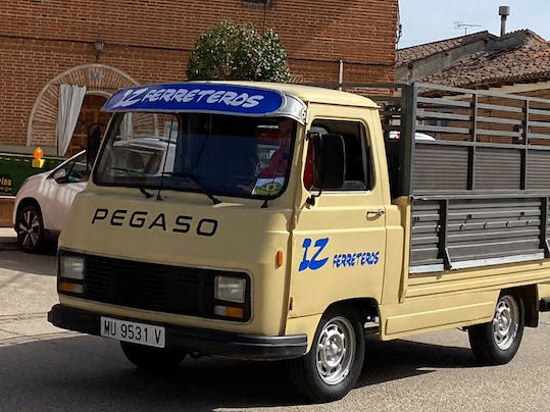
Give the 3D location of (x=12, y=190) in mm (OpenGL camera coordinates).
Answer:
(-4639, 286, -20247)

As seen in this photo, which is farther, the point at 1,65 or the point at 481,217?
the point at 1,65

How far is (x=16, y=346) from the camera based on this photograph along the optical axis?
9021mm

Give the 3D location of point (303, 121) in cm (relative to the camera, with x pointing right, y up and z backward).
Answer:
(18, 53, -707)

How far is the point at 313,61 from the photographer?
26713 millimetres

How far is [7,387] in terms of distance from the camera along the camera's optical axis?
736cm

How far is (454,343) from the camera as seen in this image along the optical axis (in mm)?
10015

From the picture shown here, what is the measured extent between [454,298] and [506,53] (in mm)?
32143

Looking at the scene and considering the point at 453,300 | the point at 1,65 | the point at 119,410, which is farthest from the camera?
the point at 1,65

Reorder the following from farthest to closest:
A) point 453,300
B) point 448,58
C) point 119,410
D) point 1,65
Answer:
1. point 448,58
2. point 1,65
3. point 453,300
4. point 119,410

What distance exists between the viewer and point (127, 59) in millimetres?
25460

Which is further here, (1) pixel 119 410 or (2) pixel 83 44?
(2) pixel 83 44

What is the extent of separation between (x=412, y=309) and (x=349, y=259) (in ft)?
2.88

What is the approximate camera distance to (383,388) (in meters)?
7.87

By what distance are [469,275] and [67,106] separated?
1786 centimetres

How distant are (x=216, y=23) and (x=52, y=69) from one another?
374 centimetres

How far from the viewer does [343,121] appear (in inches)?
293

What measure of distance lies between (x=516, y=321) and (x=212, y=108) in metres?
3.45

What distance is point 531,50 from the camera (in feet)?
125

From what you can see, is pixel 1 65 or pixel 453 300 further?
pixel 1 65

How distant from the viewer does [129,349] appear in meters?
8.04

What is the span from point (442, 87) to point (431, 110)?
0.77 ft

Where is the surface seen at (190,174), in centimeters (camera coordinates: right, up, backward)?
(-53, 20, -720)
